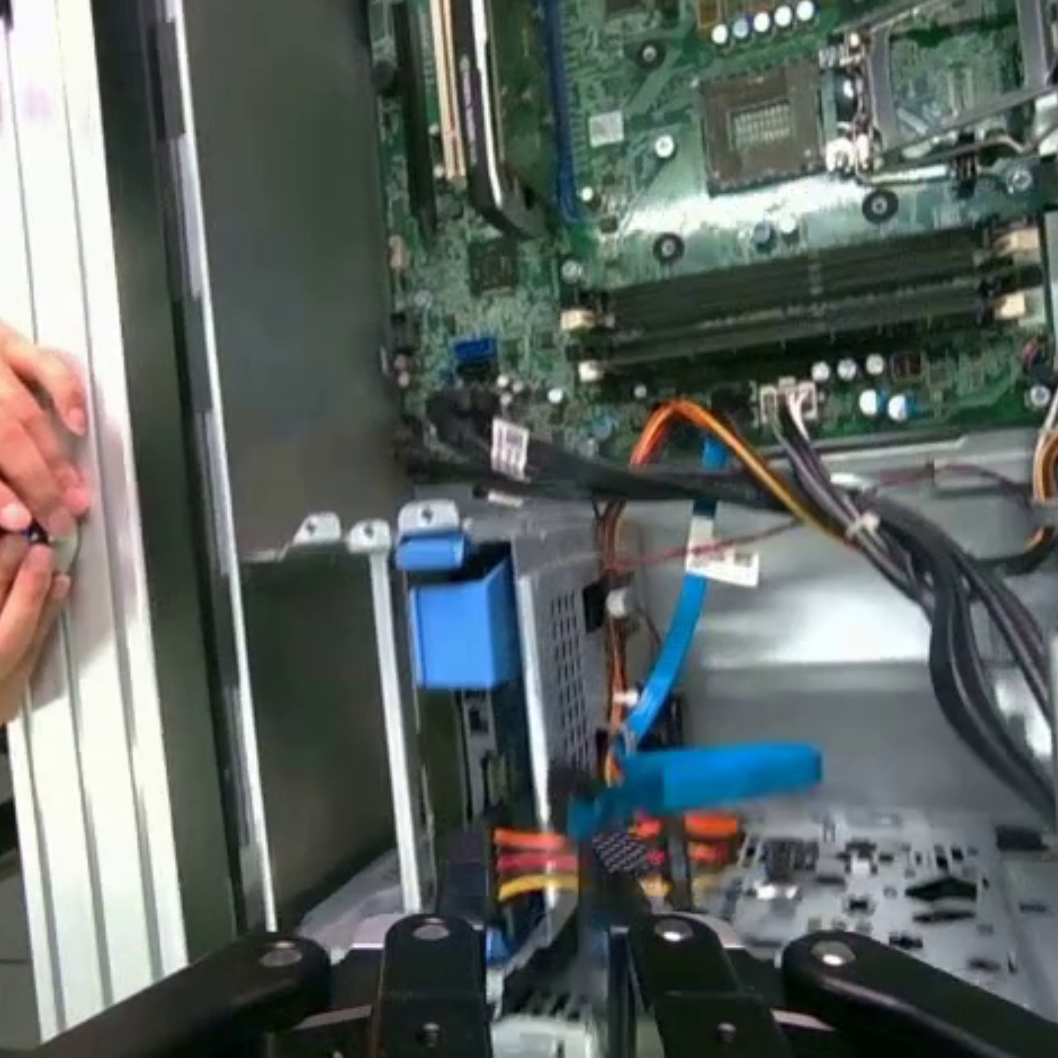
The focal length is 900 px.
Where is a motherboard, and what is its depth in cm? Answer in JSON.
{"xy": [725, 192], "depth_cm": 33.5}
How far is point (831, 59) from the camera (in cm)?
31.7
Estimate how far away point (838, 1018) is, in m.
0.10
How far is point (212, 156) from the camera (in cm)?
25.4
